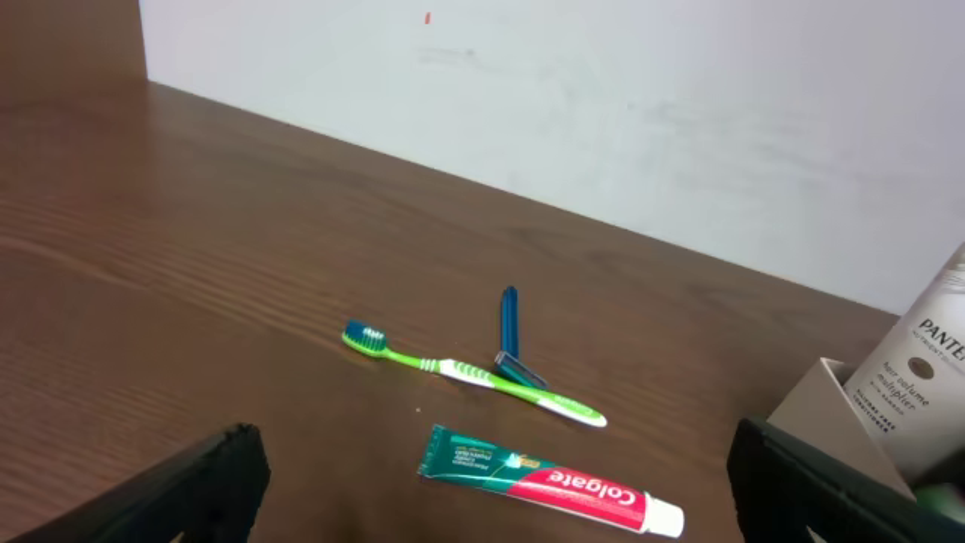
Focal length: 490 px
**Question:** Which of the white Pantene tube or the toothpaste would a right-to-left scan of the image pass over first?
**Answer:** The white Pantene tube

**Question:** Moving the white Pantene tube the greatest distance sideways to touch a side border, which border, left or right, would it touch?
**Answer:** Left

